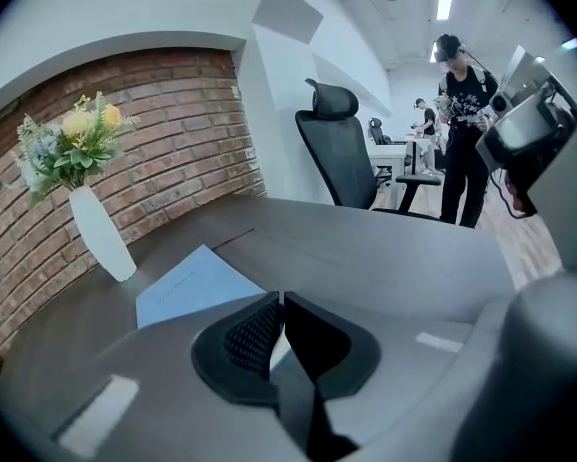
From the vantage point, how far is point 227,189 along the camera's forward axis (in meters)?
0.623

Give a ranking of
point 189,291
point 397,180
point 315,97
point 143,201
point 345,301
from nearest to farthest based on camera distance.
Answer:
point 345,301, point 189,291, point 143,201, point 315,97, point 397,180

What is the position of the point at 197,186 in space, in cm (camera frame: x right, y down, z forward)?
(-36.0, -17.5, 52.2)

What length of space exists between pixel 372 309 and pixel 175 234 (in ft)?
1.521

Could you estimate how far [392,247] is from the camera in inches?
7.51

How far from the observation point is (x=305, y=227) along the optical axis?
0.279 m

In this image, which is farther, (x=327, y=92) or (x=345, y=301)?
(x=327, y=92)

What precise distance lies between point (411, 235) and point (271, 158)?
619mm

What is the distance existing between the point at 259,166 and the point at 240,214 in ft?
1.417

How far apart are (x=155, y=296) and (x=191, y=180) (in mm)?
479

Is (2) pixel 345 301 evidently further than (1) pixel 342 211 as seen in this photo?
No

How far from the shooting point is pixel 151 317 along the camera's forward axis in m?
0.140

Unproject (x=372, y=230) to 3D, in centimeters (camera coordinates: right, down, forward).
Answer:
(13.8, 0.0, 23.2)

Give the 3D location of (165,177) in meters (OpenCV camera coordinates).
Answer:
(-0.439, -0.188, 0.424)

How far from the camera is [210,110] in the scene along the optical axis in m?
0.466

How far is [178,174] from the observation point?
17.94 inches

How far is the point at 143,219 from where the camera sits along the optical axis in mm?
397

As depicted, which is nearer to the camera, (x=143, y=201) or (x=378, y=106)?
(x=143, y=201)

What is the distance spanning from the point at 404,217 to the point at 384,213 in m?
0.038

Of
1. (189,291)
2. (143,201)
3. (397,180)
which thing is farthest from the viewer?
(397,180)

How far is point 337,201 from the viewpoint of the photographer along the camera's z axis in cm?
56.2

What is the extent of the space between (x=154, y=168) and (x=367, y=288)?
2.160 feet

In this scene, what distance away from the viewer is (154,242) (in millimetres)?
344
